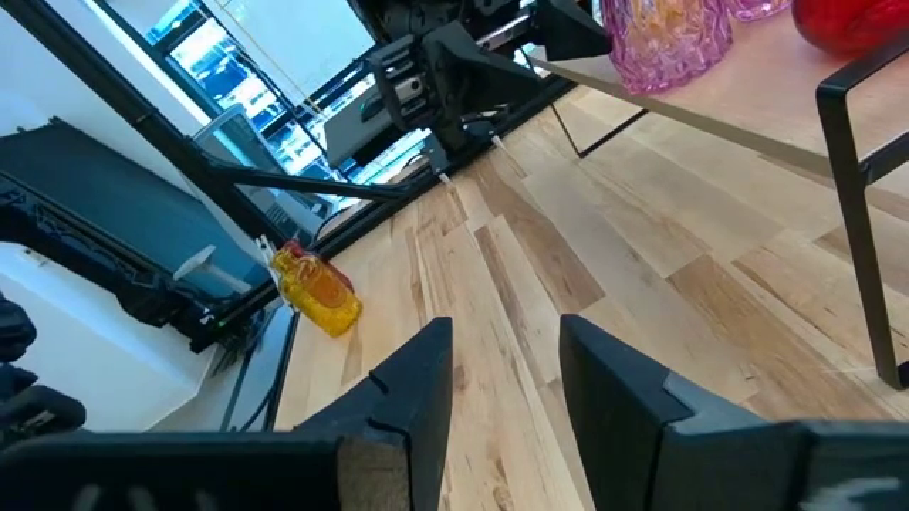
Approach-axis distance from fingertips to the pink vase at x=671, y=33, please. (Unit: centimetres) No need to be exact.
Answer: 20cm
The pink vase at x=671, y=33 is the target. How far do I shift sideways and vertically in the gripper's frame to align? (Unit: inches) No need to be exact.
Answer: right by 4in, up by 3in
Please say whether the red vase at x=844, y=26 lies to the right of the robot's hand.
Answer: yes
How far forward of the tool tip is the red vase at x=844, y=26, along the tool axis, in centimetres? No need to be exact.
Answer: 12cm
